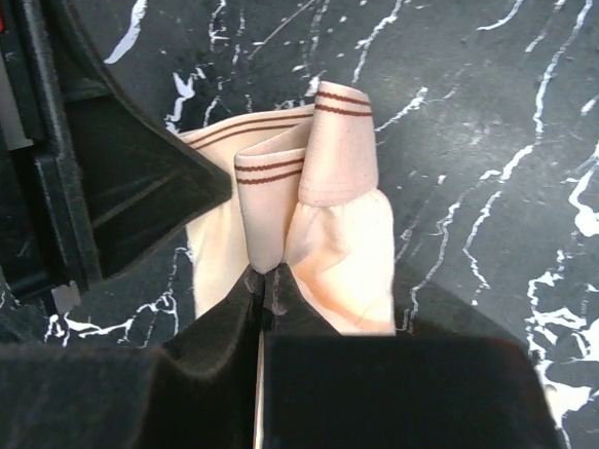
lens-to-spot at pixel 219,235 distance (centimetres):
21.7
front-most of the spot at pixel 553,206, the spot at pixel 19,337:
spot at pixel 553,206
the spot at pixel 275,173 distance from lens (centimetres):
13.4
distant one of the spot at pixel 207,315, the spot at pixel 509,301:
spot at pixel 509,301
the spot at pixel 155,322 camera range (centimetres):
23.9
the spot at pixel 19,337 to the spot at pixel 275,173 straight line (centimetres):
21.9
